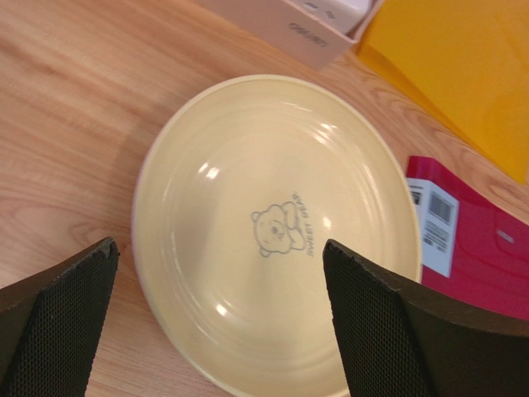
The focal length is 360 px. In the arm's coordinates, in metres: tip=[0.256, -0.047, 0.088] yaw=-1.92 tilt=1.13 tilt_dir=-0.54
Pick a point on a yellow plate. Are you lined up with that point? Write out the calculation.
Yellow plate: at (261, 165)
Going straight down, the gripper lands at: (177, 256)
Offset right in the picture ≈ 0.056 m
Offset up in the picture ≈ 0.064 m
Picture right, in the arm's axes = (cos(yaw), sin(yaw)) = (cos(-1.92), sin(-1.92)) = (-0.342, -0.940)
Picture up, in the arm's axes = (-sin(yaw), cos(yaw)) = (0.940, -0.342)
Move = offset right × picture right + offset up × picture up = 0.056 × (-0.342, -0.940) + 0.064 × (0.940, -0.342) = (0.041, -0.075) m
Goal = tip + move = (0.256, -0.047) + (0.041, -0.075) = (0.297, -0.122) m
Distance to move = √(0.041² + (-0.075)²) = 0.085 m
Lined up (within 0.02 m)? 0.085 ≥ 0.02, so no
